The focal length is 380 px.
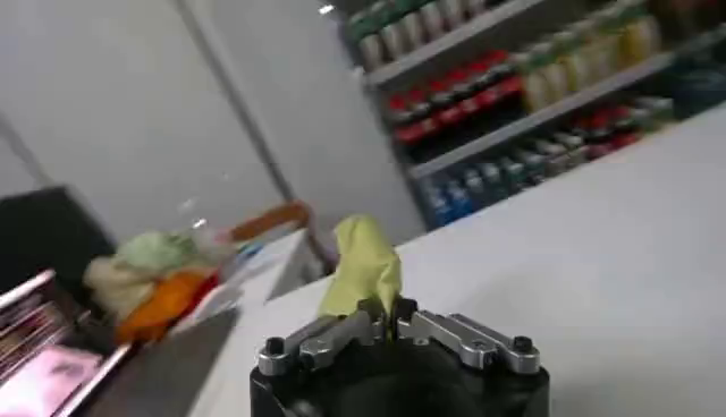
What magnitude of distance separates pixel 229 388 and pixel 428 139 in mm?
1058

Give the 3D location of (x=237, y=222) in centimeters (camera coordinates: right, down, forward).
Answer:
(-70.7, 5.3, 208.9)

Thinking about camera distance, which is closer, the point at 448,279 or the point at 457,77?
the point at 448,279

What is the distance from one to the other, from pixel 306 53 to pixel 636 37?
1.30 m

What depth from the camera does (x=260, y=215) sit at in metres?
1.81

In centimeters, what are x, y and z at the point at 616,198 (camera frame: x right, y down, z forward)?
(32.4, -1.8, 47.7)

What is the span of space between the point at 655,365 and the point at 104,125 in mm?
2380

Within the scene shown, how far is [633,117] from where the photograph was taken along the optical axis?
1247 millimetres

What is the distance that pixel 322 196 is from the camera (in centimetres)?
200.8

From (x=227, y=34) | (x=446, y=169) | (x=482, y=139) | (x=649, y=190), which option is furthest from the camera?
(x=227, y=34)

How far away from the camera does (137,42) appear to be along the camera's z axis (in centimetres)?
180.8

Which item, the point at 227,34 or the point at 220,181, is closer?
the point at 227,34

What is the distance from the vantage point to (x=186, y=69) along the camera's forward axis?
6.020ft

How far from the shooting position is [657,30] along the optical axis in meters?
1.18

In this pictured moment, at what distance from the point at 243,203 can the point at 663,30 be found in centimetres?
190.1

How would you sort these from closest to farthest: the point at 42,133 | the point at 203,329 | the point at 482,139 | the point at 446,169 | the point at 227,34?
the point at 203,329 → the point at 482,139 → the point at 446,169 → the point at 227,34 → the point at 42,133

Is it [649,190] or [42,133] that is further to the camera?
[42,133]

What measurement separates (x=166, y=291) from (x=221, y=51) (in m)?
1.36

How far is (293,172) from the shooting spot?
1.98 metres

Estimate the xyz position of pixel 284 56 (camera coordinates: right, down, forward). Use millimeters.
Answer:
(-381, -749, 1778)

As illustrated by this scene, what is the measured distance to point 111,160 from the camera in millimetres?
2020

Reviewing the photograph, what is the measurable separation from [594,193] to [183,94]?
1922mm

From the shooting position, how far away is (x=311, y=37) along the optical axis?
1739 mm
